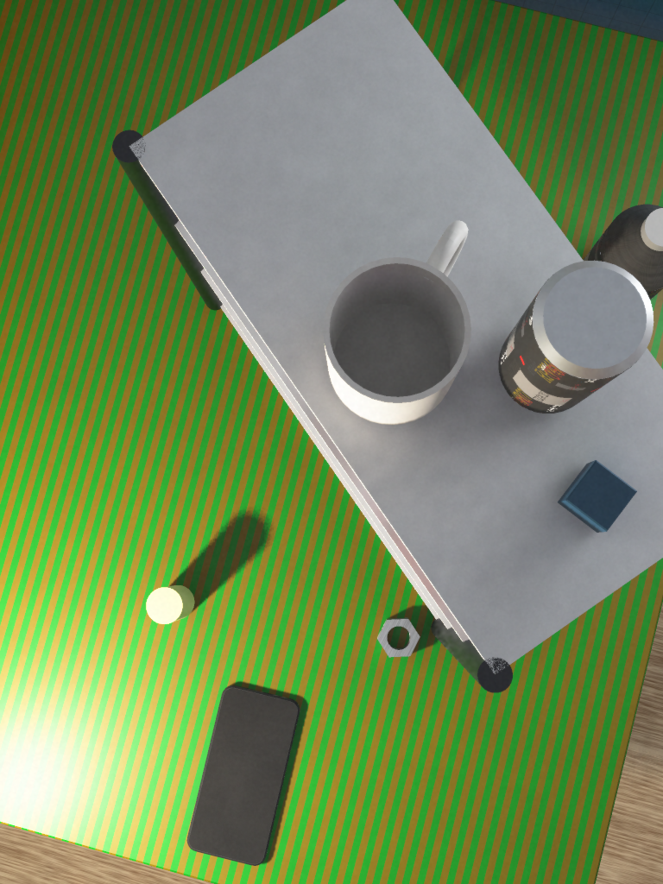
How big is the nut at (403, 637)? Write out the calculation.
Real size ≈ 3.6 cm
Opposite edges: (377, 637), (419, 637)
Size in pixels = 419 - 377 = 42 px
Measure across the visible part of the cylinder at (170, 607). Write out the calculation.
Real size ≈ 2.8 cm
Opposite edges: (164, 587), (175, 620)
Size in pixels = sqrt((175 - 164)^2 + (620 - 587)^2) = 35 px
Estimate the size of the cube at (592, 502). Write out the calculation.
Real size ≈ 2.9 cm
Opposite edges: (580, 519), (614, 474)
Size in pixels = sqrt((614 - 580)^2 + (519 - 474)^2) = 56 px
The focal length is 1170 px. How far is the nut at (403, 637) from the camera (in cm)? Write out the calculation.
Depth = focal length * real size / size in pixels = 1170 * 3.6 / 42 = 100.3 cm
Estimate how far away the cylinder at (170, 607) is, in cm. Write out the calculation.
Depth = focal length * real size / size in pixels = 1170 * 2.8 / 35 = 93.6 cm
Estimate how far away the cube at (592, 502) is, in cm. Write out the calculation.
Depth = focal length * real size / size in pixels = 1170 * 2.9 / 56 = 60.6 cm
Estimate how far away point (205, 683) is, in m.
1.025
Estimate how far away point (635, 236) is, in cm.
90.3
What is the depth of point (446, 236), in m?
0.569
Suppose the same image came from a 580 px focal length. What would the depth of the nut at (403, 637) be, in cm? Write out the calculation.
Depth = focal length * real size / size in pixels = 580 * 3.6 / 42 = 49.7 cm
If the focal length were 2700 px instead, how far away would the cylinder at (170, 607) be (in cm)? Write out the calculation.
Depth = focal length * real size / size in pixels = 2700 * 2.8 / 35 = 216.0 cm
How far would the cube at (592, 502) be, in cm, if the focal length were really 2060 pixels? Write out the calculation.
Depth = focal length * real size / size in pixels = 2060 * 2.9 / 56 = 106.7 cm
